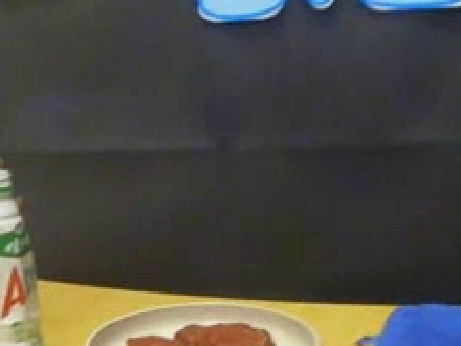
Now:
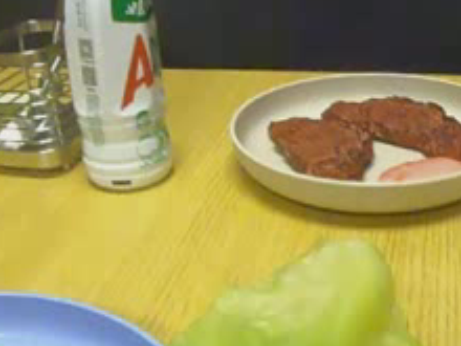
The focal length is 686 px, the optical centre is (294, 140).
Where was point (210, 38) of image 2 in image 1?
[113, 258]
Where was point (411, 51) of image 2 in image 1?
[278, 278]
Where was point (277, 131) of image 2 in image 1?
[130, 345]
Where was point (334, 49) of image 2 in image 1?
[211, 274]
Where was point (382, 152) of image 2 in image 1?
out of view
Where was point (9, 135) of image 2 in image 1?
out of view
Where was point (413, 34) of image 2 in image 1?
[287, 260]
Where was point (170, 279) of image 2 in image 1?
out of view
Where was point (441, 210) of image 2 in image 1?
out of view
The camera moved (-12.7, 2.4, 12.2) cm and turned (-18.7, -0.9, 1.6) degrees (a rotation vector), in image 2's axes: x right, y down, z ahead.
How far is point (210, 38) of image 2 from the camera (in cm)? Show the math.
Same point in image 1: (113, 258)
Lens distortion: too large to triangulate
Depth by eye ≈ 77.8 cm
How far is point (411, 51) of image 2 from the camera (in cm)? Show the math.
Same point in image 1: (278, 278)
Lens distortion: too large to triangulate
Depth by eye ≈ 75.4 cm
